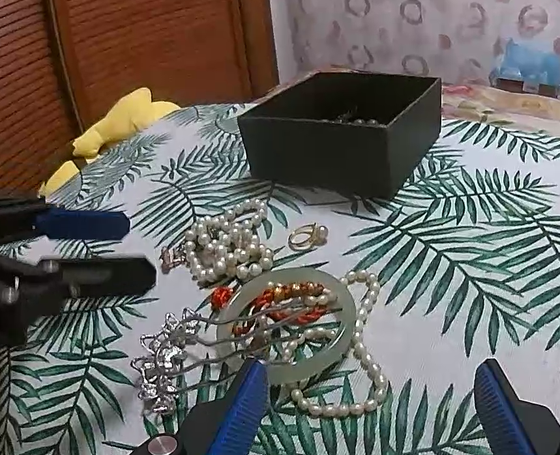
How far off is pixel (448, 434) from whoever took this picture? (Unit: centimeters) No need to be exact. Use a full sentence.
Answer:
Pixel (448, 434) has a depth from the camera of 14 cm.
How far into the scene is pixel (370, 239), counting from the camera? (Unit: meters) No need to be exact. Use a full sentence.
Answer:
The depth of pixel (370, 239) is 0.25 m.
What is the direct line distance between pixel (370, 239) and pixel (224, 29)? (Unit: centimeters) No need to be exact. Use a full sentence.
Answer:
Pixel (370, 239) and pixel (224, 29) sit about 136 cm from each other.
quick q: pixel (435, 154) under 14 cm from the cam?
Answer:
no
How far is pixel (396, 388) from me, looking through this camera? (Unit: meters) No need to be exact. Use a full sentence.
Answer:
Pixel (396, 388) is at a depth of 0.16 m.
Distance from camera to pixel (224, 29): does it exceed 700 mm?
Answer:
yes
